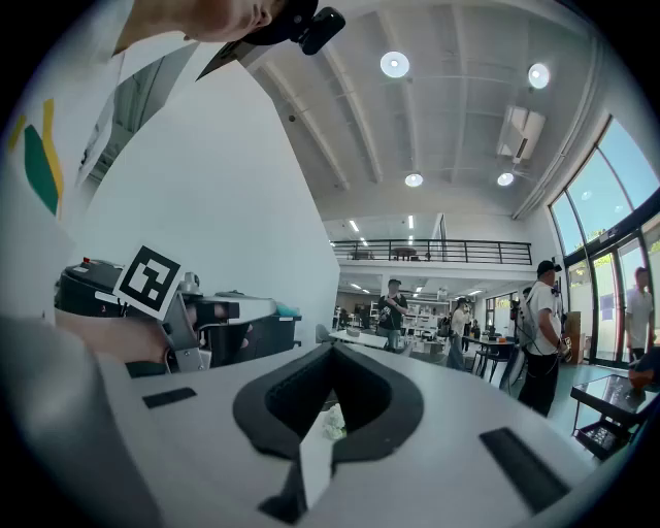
Determine whether the black case at (252, 335) or the railed balcony at (444, 250) is closer to the camera. -> the black case
Could you figure out which of the surface at (392, 166) and the surface at (224, 316) is farther away? -> the surface at (392, 166)
Of the surface at (304, 155) and the surface at (232, 155), which one is farther from the camera? -> the surface at (304, 155)
